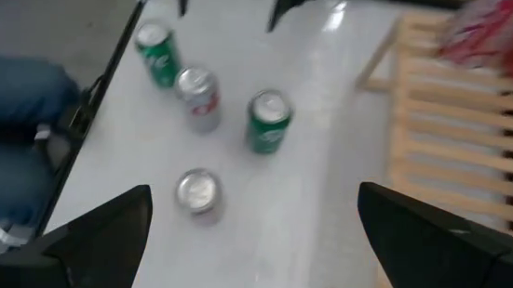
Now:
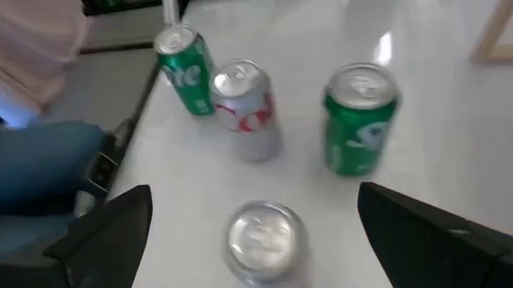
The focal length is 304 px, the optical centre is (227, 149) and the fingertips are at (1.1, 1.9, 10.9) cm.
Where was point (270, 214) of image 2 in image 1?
[203, 178]
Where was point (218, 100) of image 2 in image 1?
[180, 94]
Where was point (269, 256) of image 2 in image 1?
[199, 202]
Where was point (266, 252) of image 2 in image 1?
[198, 199]
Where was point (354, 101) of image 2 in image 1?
[264, 115]
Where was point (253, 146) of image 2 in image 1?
[200, 122]
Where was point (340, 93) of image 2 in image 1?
[257, 108]
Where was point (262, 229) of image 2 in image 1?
[197, 187]
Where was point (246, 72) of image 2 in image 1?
[201, 79]
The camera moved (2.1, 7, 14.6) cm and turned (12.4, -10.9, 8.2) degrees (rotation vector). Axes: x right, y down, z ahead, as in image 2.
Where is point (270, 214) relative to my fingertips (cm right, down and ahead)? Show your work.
Match in image 1: (203, 178)
Lens distortion: small
Corrected for the turn = (203, 178) rotated by (-12.4, 10.9, -8.2) degrees = (271, 246)
Disparity in y = 246 - 214 = 32 px
Pixels from centre = 246 - 149 = 97 px
Depth = (focal length * move down - pixels from centre * move ahead) / disparity = (304 * 7 - 97 * 14.6) / 32 = (2128 - 1416.2) / 32 = 711.8 / 32 = 22.2 cm
Right of the camera = (x - centre x) * depth / focal length = (270 - 227) * 22.2 / 304 = 3.1 cm
Down from the camera = (y - centre y) * depth / focal length = (214 - 149) * 22.2 / 304 = 4.7 cm
Offset = (right, down, depth) - fingertips = (3.1, 4.7, 22.2) - (1.1, 1.9, 10.9) = (2.0, 2.8, 11.3) cm
Is that point where the fingertips would close? no
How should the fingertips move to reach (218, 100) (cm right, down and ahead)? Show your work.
Match in image 1: (180, 94)
Lens distortion: small
Corrected for the turn = (180, 94) rotated by (-12.4, 10.9, -8.2) degrees = (236, 164)
Disparity in y = 164 - 100 = 64 px
Pixels from centre = 164 - 149 = 15 px
Depth = (focal length * move down - pixels from centre * move ahead) / disparity = (304 * 7 - 15 * 14.6) / 64 = (2128 - 219) / 64 = 1909 / 64 = 29.8 cm
Right of the camera = (x - centre x) * depth / focal length = (218 - 227) * 29.8 / 304 = -0.9 cm
Down from the camera = (y - centre y) * depth / focal length = (100 - 149) * 29.8 / 304 = -4.8 cm
Offset = (right, down, depth) - fingertips = (-0.9, -4.8, 29.8) - (1.1, 1.9, 10.9) = (-2.0, -6.7, 18.9) cm
Is that point where the fingertips would close? no
